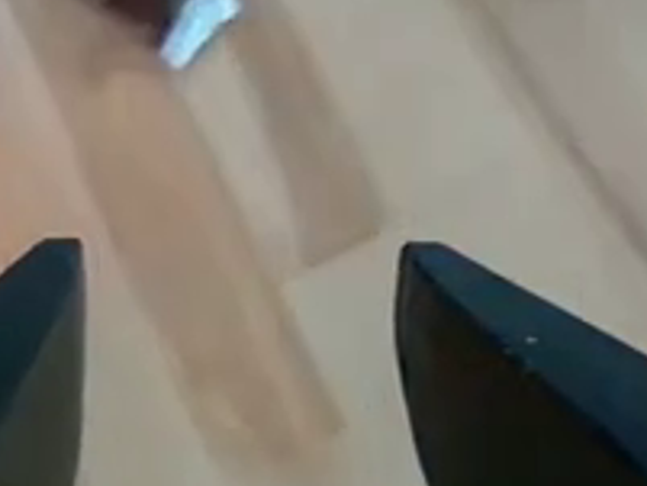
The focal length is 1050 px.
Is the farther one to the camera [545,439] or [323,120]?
[323,120]

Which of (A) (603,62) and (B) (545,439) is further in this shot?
(A) (603,62)

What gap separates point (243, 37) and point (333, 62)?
33 mm

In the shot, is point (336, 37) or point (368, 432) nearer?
point (368, 432)

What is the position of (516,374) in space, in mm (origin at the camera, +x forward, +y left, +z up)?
(83, -14, -10)

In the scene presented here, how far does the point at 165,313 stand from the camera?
341 millimetres

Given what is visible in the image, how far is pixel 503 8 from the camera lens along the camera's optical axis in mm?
342

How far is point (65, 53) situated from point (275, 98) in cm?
7.9

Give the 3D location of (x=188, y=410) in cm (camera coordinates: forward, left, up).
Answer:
(33.4, 4.3, -5.2)

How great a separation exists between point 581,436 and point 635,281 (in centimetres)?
25.9

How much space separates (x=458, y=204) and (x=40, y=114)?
5.74 inches

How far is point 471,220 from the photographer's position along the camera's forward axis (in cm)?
33.2

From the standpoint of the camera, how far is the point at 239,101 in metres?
0.349

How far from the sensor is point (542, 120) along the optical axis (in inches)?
13.18

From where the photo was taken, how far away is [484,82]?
0.339 meters

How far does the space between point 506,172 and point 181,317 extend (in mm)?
111

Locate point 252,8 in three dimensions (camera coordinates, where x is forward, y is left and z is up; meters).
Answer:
(0.354, 0.025, 0.080)

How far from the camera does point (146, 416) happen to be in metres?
0.336

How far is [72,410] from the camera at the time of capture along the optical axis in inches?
3.79

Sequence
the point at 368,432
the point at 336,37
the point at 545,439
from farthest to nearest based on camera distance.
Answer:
the point at 336,37
the point at 368,432
the point at 545,439

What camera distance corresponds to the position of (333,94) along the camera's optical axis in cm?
34.5

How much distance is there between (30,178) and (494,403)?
11.54 inches

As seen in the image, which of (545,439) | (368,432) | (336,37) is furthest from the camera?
(336,37)
